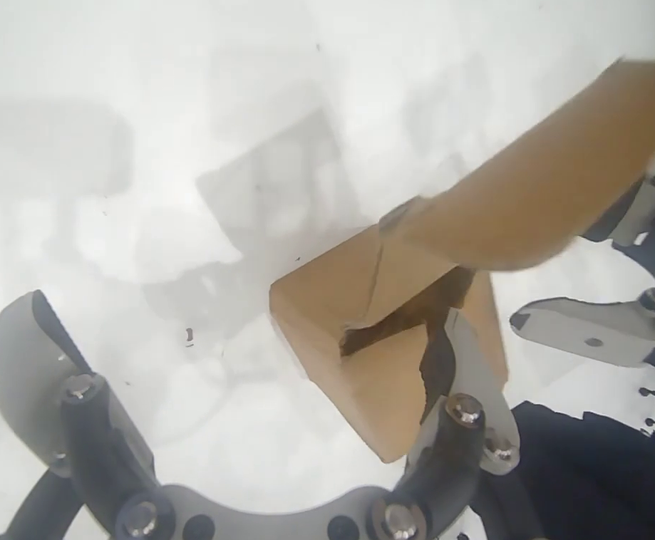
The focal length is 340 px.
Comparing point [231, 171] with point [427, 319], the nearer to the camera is point [427, 319].
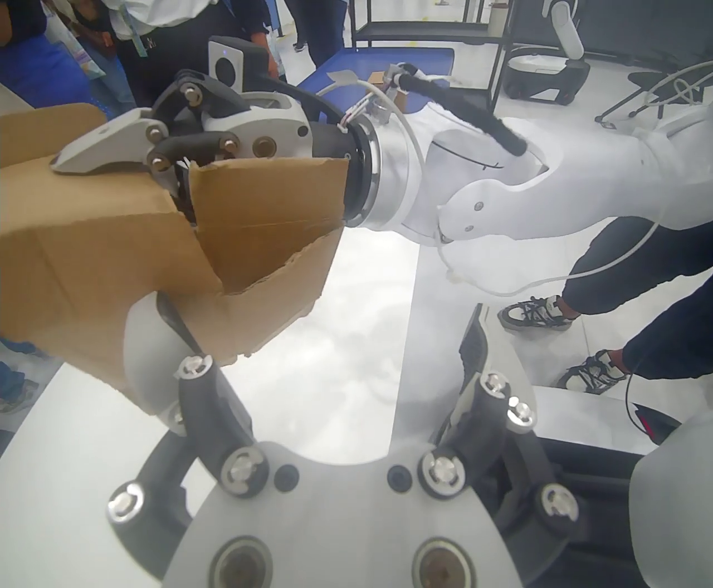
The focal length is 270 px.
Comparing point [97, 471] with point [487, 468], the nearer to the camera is point [487, 468].
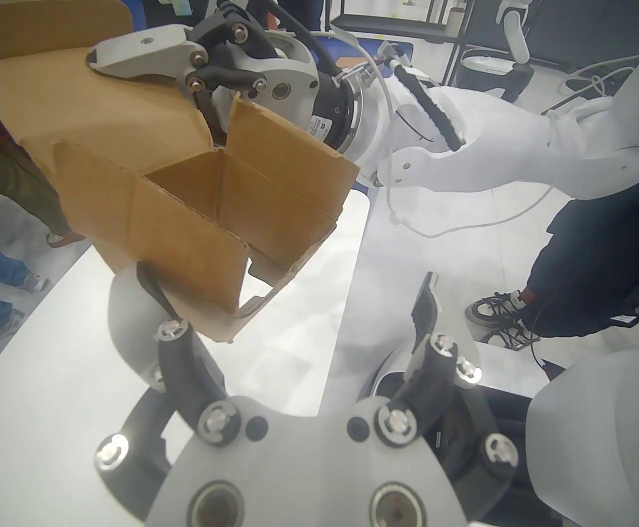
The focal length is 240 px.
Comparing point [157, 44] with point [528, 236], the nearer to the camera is point [157, 44].
